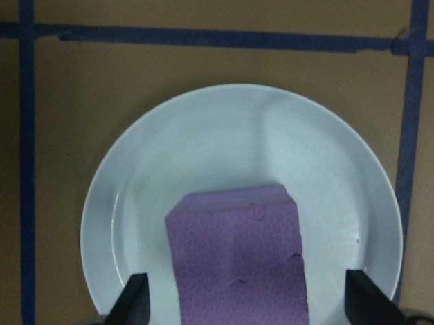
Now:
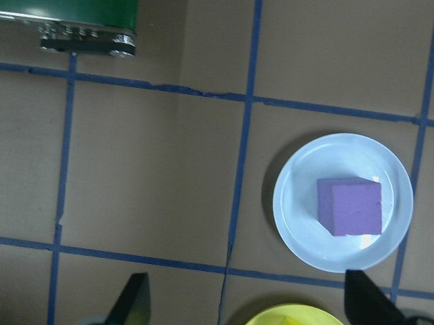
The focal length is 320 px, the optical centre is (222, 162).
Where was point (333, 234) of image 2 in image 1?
out of view
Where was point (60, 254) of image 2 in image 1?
out of view
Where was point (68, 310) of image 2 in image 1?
out of view
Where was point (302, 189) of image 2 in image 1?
[158, 215]
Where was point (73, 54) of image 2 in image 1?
out of view
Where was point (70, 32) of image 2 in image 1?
out of view
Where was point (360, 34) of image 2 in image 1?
out of view
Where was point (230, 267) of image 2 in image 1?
out of view
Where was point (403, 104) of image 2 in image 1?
[367, 15]
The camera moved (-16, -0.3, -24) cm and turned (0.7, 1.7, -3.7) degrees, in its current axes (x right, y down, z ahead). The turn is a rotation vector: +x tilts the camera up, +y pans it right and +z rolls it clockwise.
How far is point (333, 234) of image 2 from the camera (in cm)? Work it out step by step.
In image 1: out of view, so can't triangulate
Depth by eye ≈ 38.3 cm
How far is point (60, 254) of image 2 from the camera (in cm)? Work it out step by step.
In image 1: out of view, so can't triangulate
Depth by eye ≈ 46.3 cm
